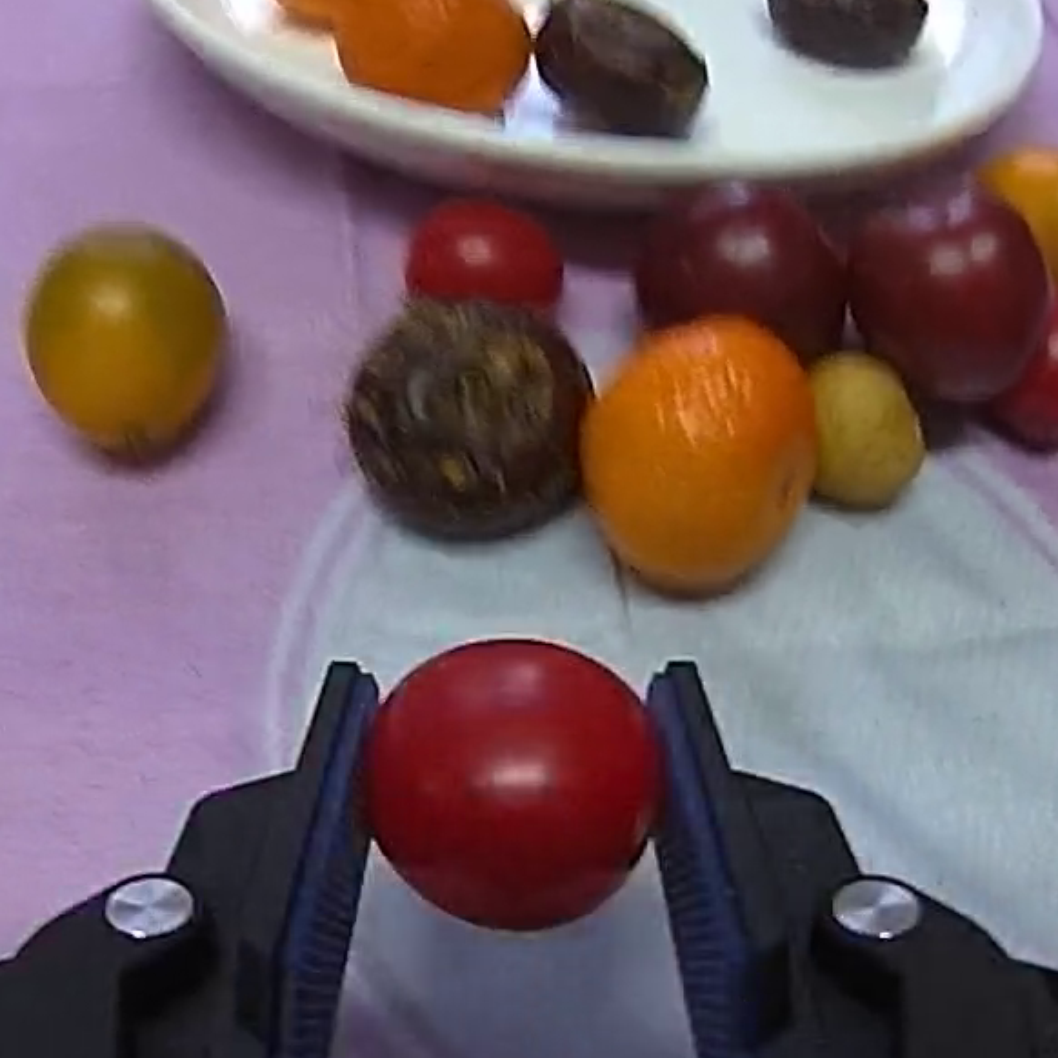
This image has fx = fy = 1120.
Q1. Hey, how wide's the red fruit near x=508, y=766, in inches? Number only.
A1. 1.1

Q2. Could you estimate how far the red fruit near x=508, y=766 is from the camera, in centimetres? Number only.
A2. 9.9

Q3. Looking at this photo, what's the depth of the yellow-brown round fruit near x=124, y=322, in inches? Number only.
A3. 7.2

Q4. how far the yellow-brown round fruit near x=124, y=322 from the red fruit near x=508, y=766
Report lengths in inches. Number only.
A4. 4.6

